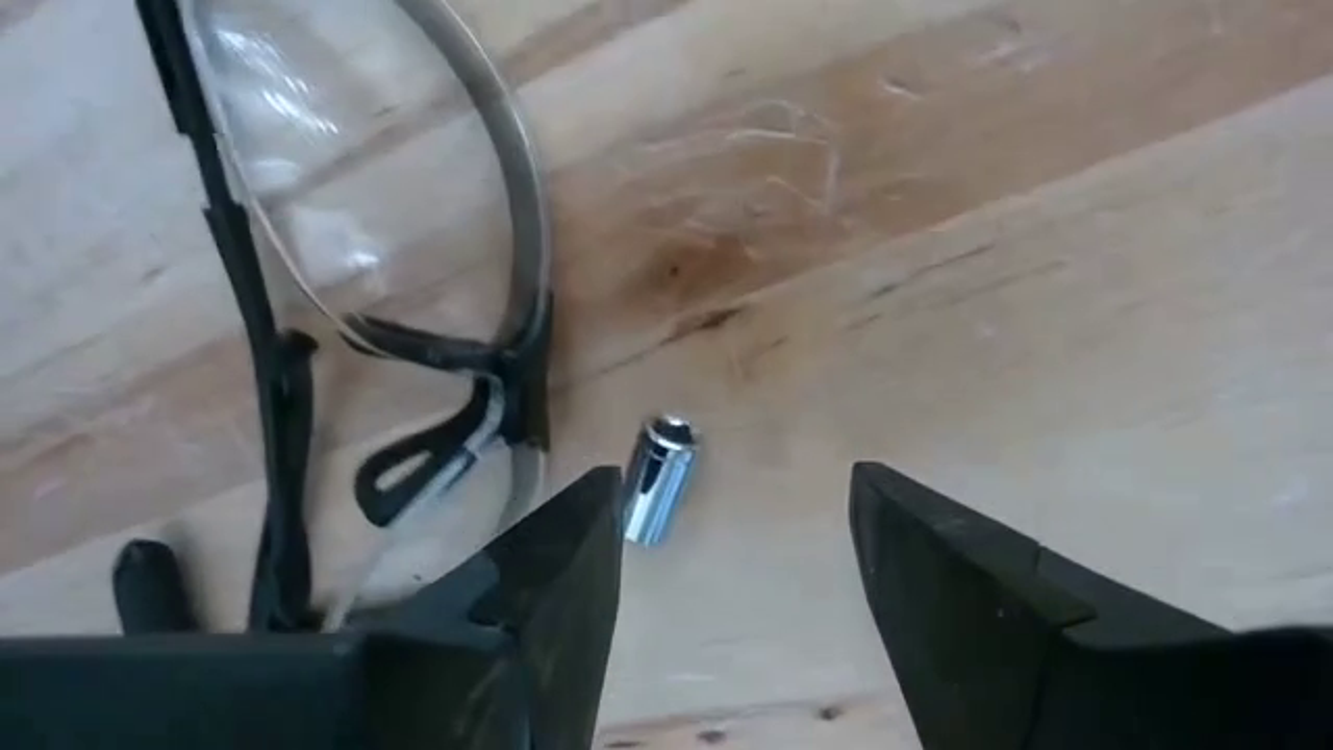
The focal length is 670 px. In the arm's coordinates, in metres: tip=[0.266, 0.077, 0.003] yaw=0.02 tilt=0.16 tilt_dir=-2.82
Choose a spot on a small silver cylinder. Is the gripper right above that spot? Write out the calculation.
Small silver cylinder: pixel (657, 480)
Where the gripper would land: (749, 443)
Offset right in the picture: about -0.017 m
Offset up in the picture: about -0.007 m
Picture right, in the arm's axes = (cos(yaw), sin(yaw)) = (cos(0.02), sin(0.02)) = (1.000, 0.020)
Picture up, in the arm's axes = (-sin(yaw), cos(yaw)) = (-0.020, 1.000)
Move = offset right * picture right + offset up * picture up = -0.017 * (1.000, 0.020) + (-0.007) * (-0.020, 1.000) = (-0.017, -0.007) m
Goal = tip + move = (0.266, 0.077) + (-0.017, -0.007) = (0.249, 0.070) m
Distance to move = sqrt((-0.017)^2 + (-0.007)^2) = 0.018 m
Lined up (within 0.02 m)? 0.018 < 0.02, so yes
